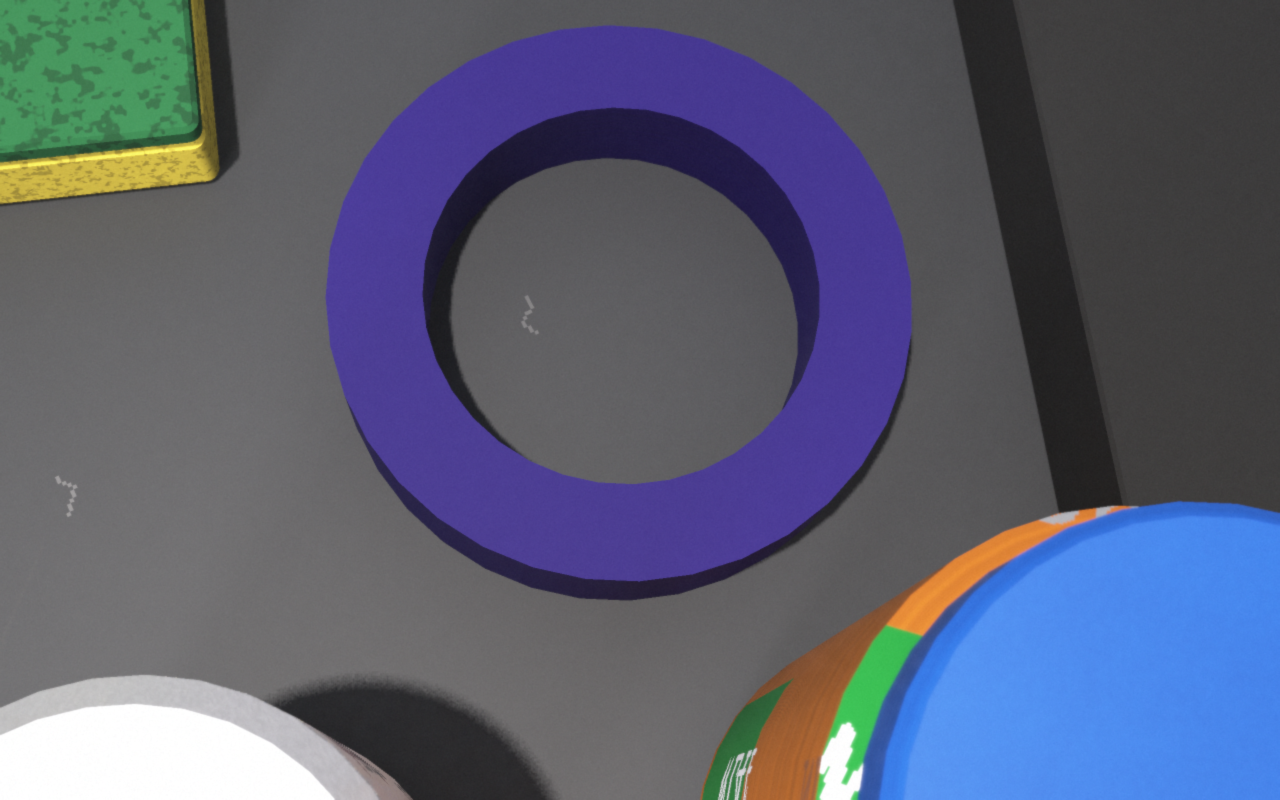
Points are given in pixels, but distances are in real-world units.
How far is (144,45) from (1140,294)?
7.75 inches

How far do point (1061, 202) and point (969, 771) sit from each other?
167 mm

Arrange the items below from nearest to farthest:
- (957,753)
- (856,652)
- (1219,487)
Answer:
(957,753)
(856,652)
(1219,487)

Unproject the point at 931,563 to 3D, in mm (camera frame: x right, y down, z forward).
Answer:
(58, 33, 316)

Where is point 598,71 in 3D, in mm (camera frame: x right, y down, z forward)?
(-8, -65, 313)

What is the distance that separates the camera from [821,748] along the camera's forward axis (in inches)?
7.22

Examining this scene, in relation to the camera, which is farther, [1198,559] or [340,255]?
[340,255]

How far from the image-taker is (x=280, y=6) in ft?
1.107

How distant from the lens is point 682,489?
29.1cm

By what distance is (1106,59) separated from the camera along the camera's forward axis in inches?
12.28

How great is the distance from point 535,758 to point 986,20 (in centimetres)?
17.7

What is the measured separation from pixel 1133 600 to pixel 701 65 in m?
0.176

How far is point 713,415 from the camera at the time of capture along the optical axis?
32.1 centimetres

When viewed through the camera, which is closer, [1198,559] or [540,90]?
[1198,559]

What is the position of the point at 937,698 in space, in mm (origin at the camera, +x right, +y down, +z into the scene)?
(31, 31, 164)

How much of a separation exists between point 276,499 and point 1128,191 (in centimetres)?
17.6

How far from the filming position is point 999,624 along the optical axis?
0.166m

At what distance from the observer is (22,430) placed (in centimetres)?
30.9

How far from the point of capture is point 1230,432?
0.961 ft

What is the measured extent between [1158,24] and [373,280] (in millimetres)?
163

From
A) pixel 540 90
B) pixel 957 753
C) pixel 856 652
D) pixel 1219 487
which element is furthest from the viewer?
pixel 540 90

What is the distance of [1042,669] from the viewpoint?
16.5 centimetres

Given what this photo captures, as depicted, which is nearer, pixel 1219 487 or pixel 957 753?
pixel 957 753
